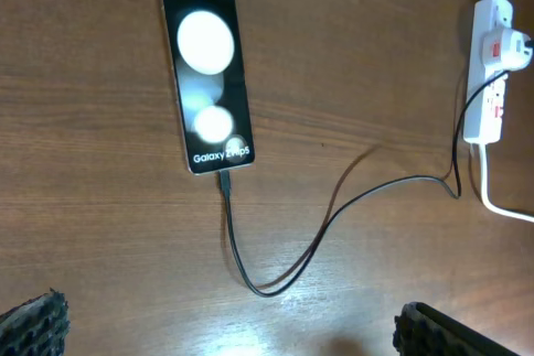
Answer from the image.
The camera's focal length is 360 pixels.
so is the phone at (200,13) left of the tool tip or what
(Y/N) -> Y
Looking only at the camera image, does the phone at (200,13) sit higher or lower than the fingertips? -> higher
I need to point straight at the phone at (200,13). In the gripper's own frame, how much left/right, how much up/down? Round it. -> 4 centimetres to the left, then 8 centimetres up
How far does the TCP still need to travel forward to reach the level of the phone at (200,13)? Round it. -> 29 centimetres
